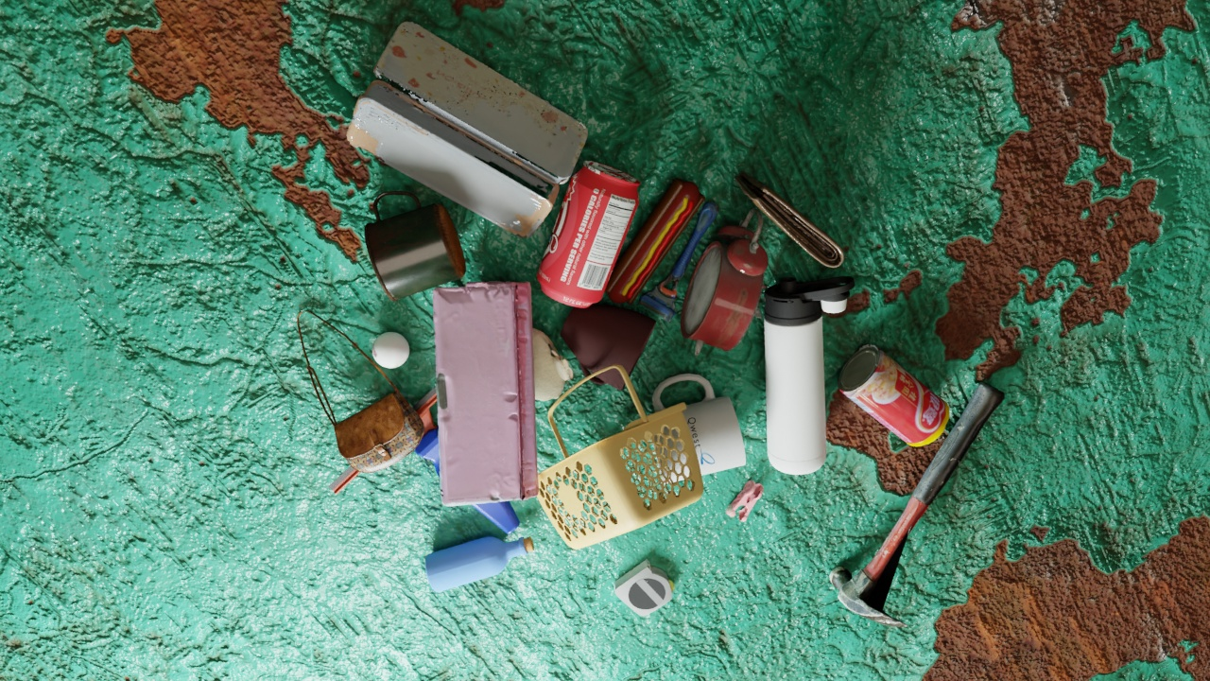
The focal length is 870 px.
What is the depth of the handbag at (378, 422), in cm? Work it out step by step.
Endpoints: (305, 311), (413, 451)
Real span ≈ 19.5 cm
Span in the image = √((413 - 305)² + (451 - 311)²) = 177 px
Depth = focal length × real span / span in the image = 870 × 19.5 / 177 = 95.8 cm
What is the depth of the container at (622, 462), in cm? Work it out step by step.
Endpoints: (616, 365), (616, 536)
Real span ≈ 18.6 cm
Span in the image = 536 - 365 = 171 px
Depth = focal length × real span / span in the image = 870 × 18.6 / 171 = 94.6 cm
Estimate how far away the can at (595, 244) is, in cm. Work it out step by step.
Endpoints: (613, 167), (562, 304)
Real span ≈ 15.3 cm
Span in the image = √((613 - 562)² + (304 - 167)²) = 146 px
Depth = focal length × real span / span in the image = 870 × 15.3 / 146 = 91.2 cm
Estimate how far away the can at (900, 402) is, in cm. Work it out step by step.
Endpoints: (848, 359), (941, 435)
Real span ≈ 14.0 cm
Span in the image = √((941 - 848)² + (435 - 359)²) = 120 px
Depth = focal length × real span / span in the image = 870 × 14.0 / 120 = 101.5 cm
